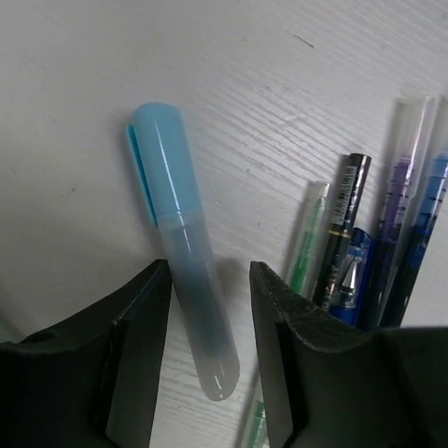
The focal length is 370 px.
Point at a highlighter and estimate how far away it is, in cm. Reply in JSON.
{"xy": [156, 133], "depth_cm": 13.0}
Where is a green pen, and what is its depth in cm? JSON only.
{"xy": [301, 273], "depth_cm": 16.1}
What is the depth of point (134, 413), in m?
0.089
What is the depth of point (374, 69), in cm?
15.8
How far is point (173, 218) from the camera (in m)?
0.136
